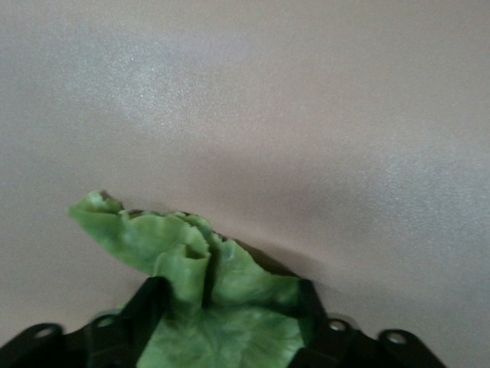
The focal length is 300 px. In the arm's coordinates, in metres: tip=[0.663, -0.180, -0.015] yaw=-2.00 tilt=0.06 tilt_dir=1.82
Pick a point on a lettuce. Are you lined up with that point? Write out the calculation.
Lettuce: at (200, 295)
Going straight down, the gripper lands at: (228, 299)
Gap right in the image ≈ -0.011 m
Gap up in the image ≈ 0.014 m
Image right, in the arm's axes = (cos(yaw), sin(yaw)) = (cos(-2.00), sin(-2.00)) = (-0.416, -0.909)
Image up, in the arm's axes = (-sin(yaw), cos(yaw)) = (0.909, -0.416)
Move = gap right × image right + gap up × image up = -0.011 × (-0.416, -0.909) + 0.014 × (0.909, -0.416) = (0.017, 0.004) m
Goal = tip + move = (0.663, -0.180) + (0.017, 0.004) = (0.680, -0.176) m
Length of the move = √(0.017² + 0.004²) = 0.017 m
Lined up (within 0.02 m)? 0.017 < 0.02, so yes
